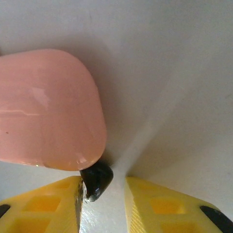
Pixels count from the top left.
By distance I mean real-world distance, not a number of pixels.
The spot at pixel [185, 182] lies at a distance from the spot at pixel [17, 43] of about 3 inches.
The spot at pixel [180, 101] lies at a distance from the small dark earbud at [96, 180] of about 2 inches.
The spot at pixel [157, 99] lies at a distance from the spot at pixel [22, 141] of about 2 inches.
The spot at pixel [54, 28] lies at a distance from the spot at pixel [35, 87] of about 1 inch.
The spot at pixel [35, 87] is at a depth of 2 inches.
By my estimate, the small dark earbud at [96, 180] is 3 inches from the camera.
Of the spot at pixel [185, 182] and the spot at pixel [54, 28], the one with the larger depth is the spot at pixel [185, 182].
